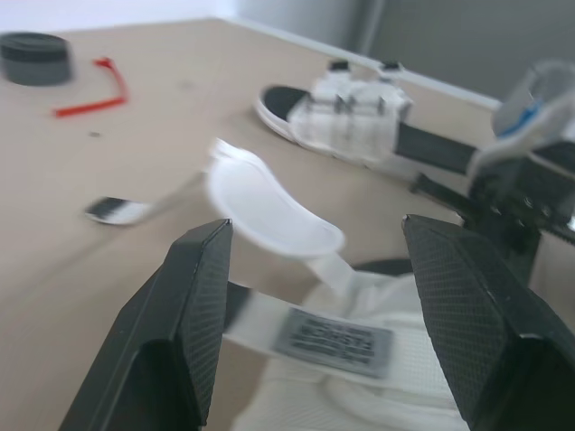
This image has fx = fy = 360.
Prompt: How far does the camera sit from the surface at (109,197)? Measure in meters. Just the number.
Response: 0.25

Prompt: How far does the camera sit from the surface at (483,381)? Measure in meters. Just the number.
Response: 0.06

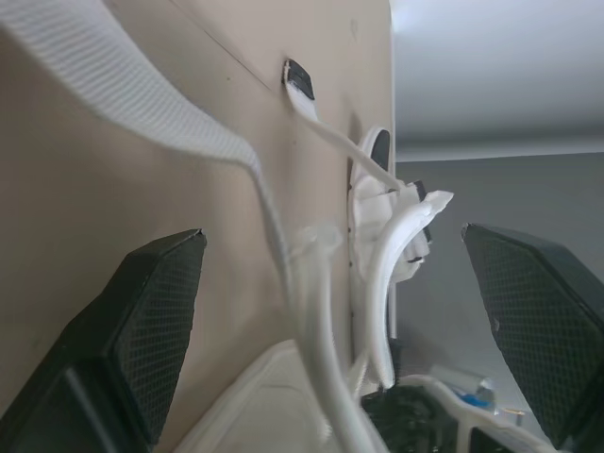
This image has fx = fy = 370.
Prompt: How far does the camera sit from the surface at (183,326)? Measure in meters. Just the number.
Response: 0.08

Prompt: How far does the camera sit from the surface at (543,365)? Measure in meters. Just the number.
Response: 0.07

